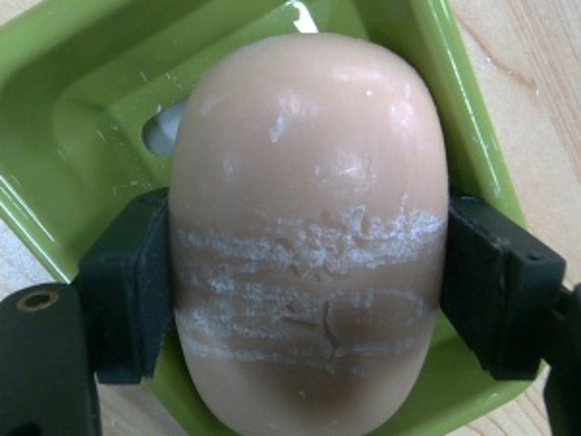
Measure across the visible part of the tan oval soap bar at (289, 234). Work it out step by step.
Actual size ≈ 5.0 cm
Endpoints: (170, 234), (444, 234)
Apparent size = 444 - 170 = 274 px
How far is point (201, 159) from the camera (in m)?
0.07
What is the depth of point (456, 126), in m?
0.09
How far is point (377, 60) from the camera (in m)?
0.07
